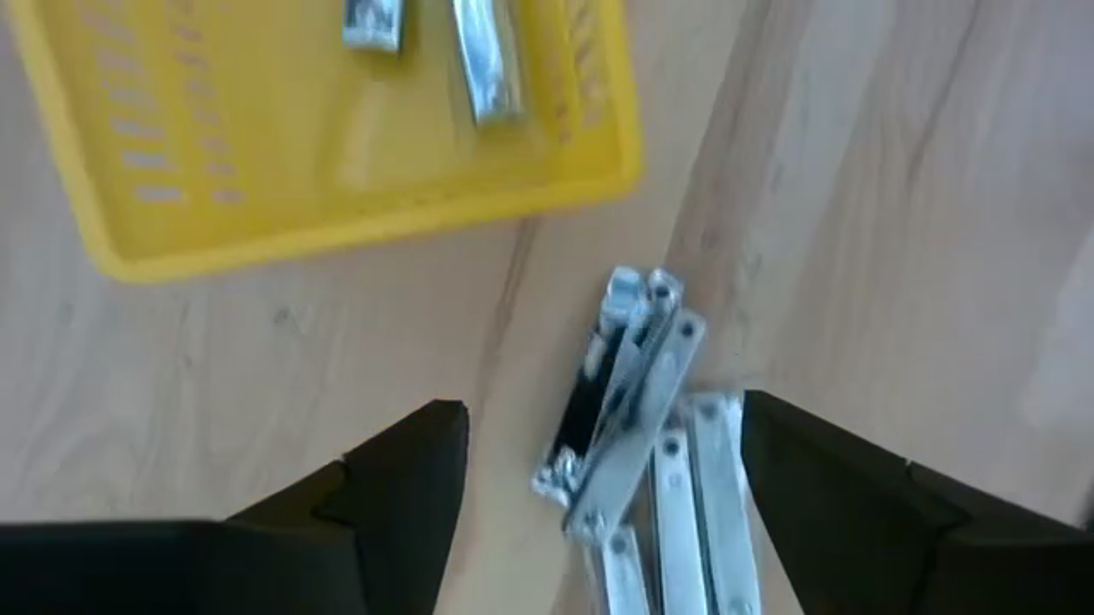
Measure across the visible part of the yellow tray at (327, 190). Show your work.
Physical size ~ 11.1 cm
Opposite edges: (50, 140), (641, 140)
Apparent size = 641 - 50 = 591 px
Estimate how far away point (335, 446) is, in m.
0.17
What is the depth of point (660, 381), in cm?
17.7
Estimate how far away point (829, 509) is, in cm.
7.7
